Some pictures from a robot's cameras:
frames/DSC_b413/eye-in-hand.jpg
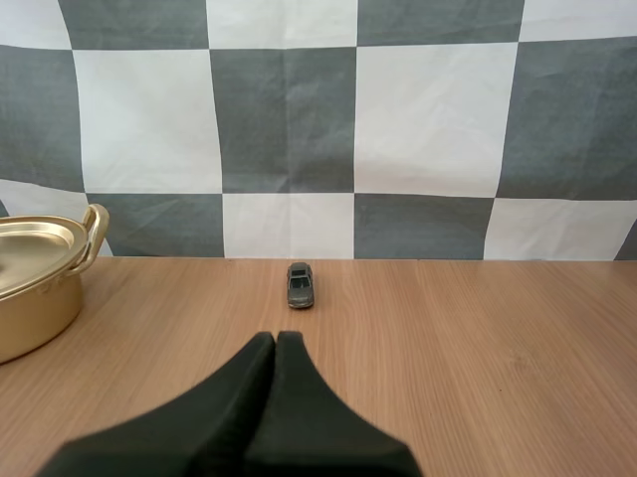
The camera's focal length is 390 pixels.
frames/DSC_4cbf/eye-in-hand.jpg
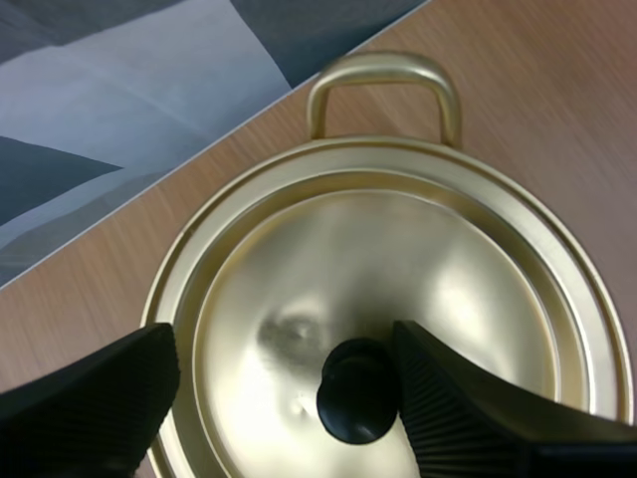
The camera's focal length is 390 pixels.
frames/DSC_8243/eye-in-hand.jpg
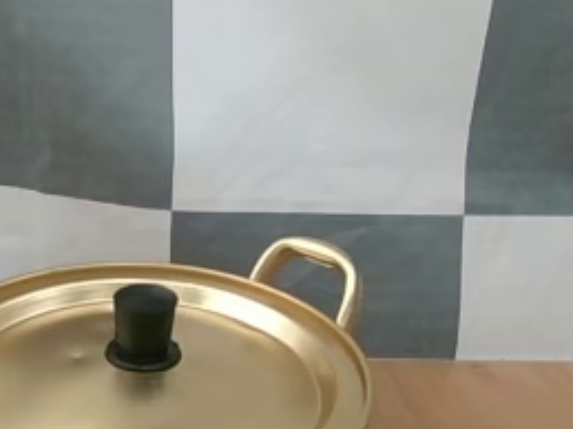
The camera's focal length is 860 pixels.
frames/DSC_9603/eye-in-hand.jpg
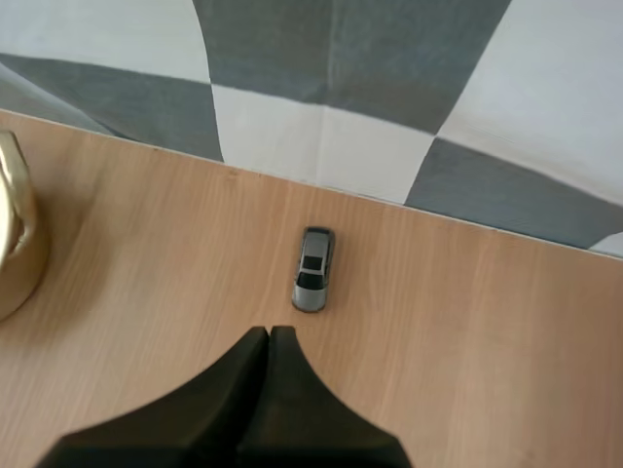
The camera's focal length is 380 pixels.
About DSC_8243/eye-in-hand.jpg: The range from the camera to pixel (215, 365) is 12.5 inches.
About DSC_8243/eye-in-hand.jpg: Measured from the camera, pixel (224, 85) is 17.9 inches away.
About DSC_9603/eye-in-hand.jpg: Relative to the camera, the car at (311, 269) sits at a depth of 11.0 inches.
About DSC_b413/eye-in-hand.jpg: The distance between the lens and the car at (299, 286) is 14.9 inches.
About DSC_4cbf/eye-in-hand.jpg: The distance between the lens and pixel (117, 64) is 7.2 inches.
